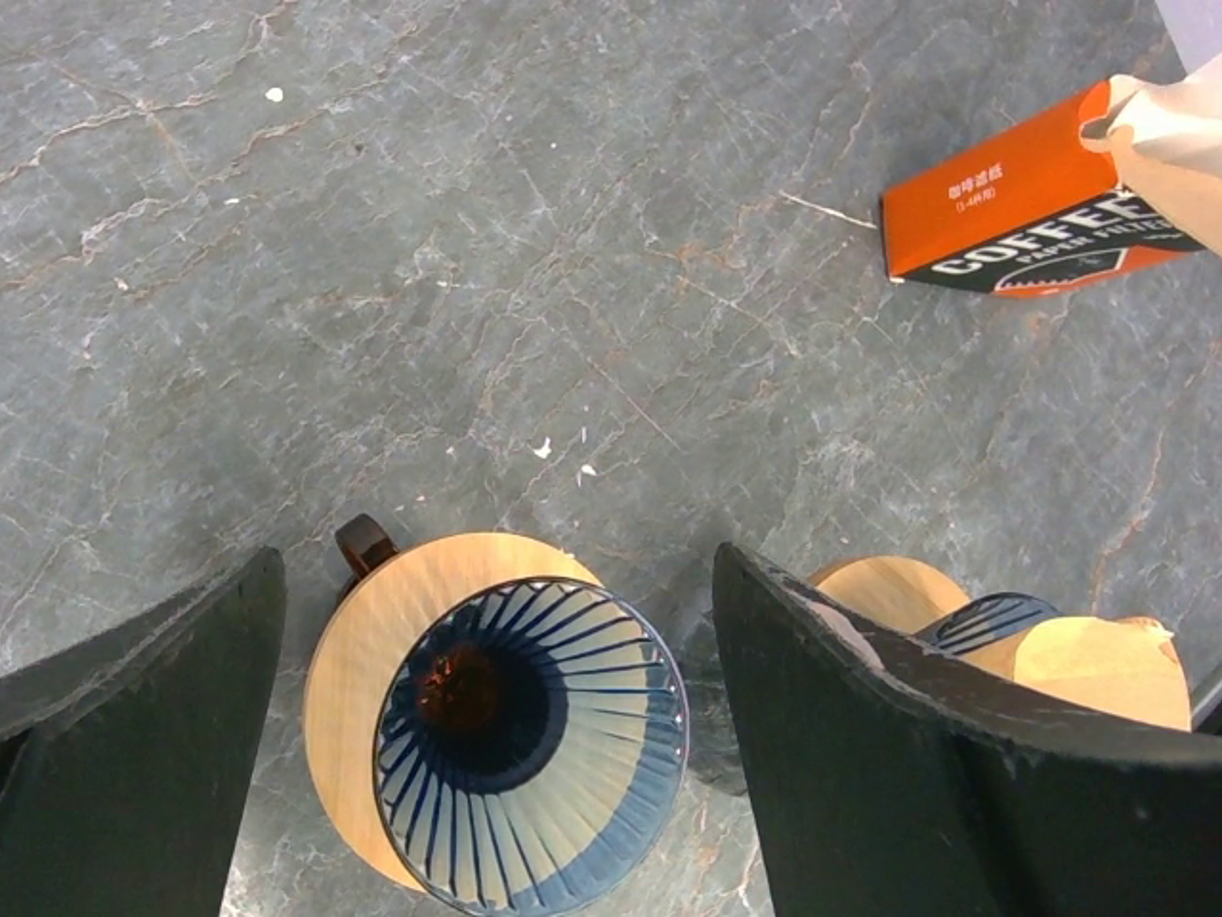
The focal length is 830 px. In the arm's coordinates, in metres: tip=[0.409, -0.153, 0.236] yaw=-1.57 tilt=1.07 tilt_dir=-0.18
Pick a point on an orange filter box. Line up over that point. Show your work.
Orange filter box: at (1012, 224)
Where the gripper would land: (375, 576)
Error right in the image: about 0.316 m
Error up in the image: about 0.172 m
Image right, in the arm's axes = (cos(yaw), sin(yaw)) = (cos(-1.57), sin(-1.57)) = (0.001, -1.000)
Image up, in the arm's axes = (-sin(yaw), cos(yaw)) = (1.000, 0.001)
Move = error right * image right + error up * image up = 0.316 * (0.001, -1.000) + 0.172 * (1.000, 0.001) = (0.172, -0.316) m
New position = tip + move = (0.409, -0.153) + (0.172, -0.316) = (0.581, -0.469) m
Length of the move = sqrt(0.172^2 + (-0.316)^2) = 0.360 m
Lined up already (within 0.02 m)? 0.360 >= 0.02, so no
